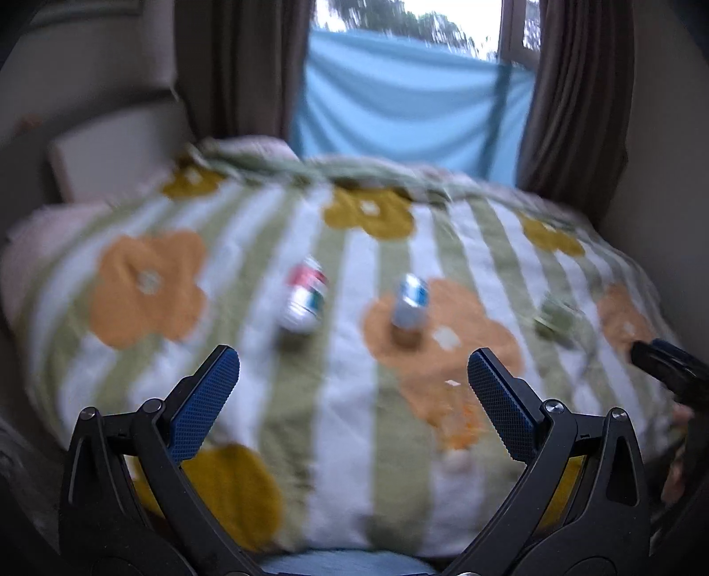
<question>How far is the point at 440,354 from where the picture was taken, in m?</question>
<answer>I'd say 0.391 m.</answer>
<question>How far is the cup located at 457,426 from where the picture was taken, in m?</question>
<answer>I'd say 0.300 m.</answer>
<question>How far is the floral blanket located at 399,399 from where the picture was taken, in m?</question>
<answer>I'd say 0.327 m.</answer>
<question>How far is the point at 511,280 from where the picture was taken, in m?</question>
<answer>I'd say 0.541 m.</answer>
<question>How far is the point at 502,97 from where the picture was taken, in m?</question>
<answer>I'd say 0.917 m.</answer>
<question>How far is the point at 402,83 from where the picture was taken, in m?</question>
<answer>I'd say 0.936 m.</answer>
